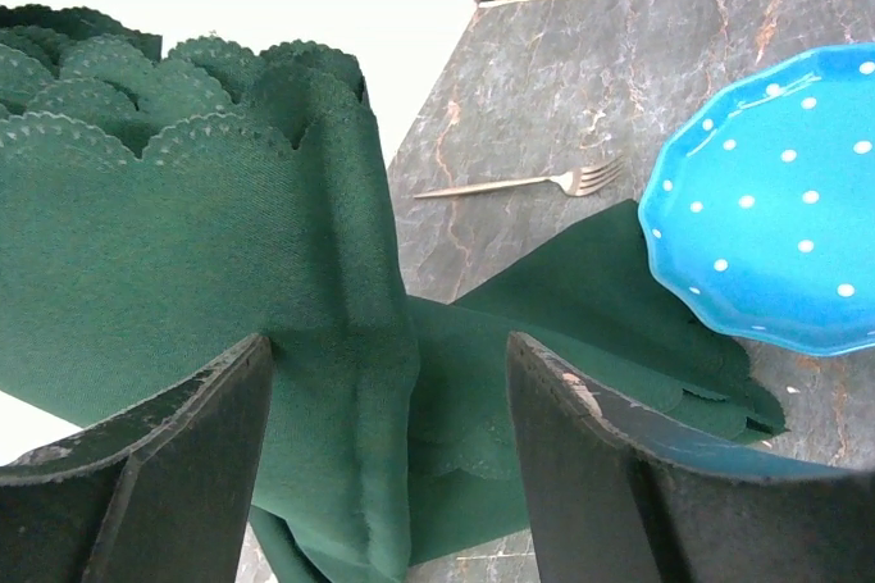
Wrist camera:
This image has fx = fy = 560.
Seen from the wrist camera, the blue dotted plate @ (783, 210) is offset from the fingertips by 242 millimetres right.
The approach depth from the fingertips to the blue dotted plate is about 164 millimetres.
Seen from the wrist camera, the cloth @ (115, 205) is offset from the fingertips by 64 millimetres left.
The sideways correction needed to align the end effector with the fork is 158 millimetres right.
